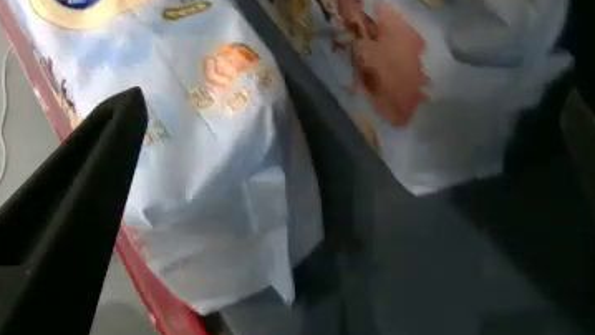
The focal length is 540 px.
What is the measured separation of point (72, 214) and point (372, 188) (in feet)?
0.69

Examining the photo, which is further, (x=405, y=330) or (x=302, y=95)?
(x=302, y=95)

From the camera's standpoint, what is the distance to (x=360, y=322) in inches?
9.96

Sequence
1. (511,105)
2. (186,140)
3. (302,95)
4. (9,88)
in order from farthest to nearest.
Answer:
1. (9,88)
2. (302,95)
3. (511,105)
4. (186,140)

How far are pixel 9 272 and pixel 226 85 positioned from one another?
125 mm

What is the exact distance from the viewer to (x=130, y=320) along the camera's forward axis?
1.12m

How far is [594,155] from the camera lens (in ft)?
0.35

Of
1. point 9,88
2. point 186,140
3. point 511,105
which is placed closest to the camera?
point 186,140

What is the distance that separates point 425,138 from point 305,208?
0.206ft

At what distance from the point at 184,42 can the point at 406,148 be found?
0.11 m

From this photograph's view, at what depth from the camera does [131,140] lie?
116mm

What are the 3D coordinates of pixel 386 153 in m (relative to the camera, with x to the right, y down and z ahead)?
(0.044, -0.007, 0.263)

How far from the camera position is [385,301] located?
0.26m

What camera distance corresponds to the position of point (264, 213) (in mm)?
221

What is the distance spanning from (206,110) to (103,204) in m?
0.09

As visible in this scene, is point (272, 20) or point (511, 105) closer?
point (511, 105)

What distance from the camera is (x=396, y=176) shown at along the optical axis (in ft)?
0.90

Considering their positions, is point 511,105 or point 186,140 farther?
point 511,105

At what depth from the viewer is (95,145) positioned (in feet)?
0.34

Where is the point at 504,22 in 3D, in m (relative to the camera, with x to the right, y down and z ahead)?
(0.078, -0.054, 0.197)

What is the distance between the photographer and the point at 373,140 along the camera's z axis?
0.27 m

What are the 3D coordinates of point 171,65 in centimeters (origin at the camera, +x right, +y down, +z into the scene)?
(-4.6, -3.8, 19.8)

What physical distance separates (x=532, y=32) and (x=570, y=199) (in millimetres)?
110
